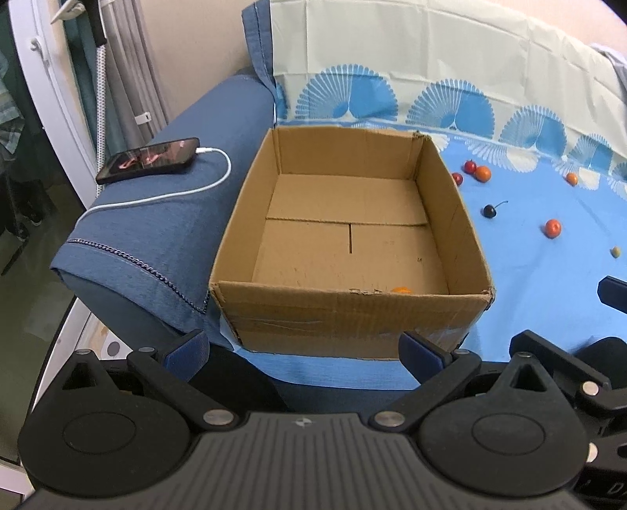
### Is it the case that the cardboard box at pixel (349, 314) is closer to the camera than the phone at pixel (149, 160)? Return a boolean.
True

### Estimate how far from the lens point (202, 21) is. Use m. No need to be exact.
I'd estimate 0.67 metres.

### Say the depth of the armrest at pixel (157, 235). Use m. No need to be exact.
0.30 metres, roughly.

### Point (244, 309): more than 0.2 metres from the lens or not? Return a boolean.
True

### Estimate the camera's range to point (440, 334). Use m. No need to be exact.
Point (440, 334) sits about 0.29 metres away.

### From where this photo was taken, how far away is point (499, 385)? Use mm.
Somewhere near 65 millimetres.

